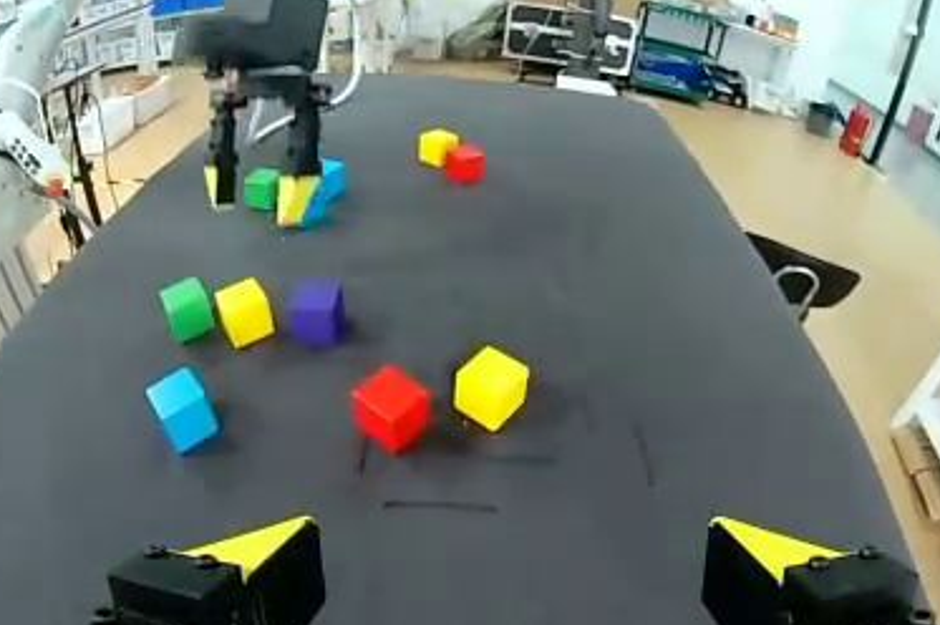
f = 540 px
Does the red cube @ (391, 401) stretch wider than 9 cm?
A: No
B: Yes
A

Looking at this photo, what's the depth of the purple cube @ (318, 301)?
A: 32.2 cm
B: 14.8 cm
A

